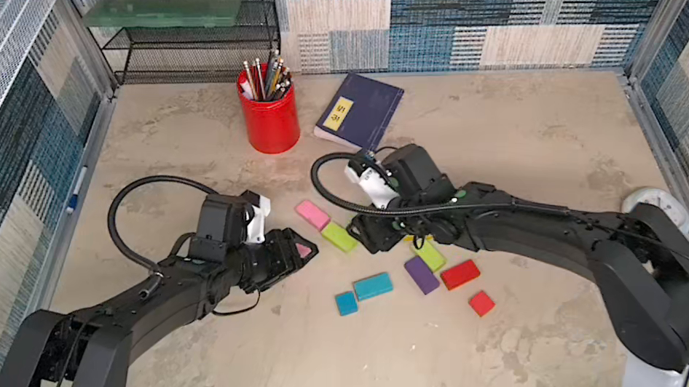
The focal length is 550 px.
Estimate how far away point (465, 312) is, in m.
0.90
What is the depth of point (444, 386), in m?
0.83
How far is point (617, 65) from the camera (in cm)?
127.2
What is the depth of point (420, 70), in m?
1.27
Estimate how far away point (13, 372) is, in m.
0.45
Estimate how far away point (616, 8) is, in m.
1.15
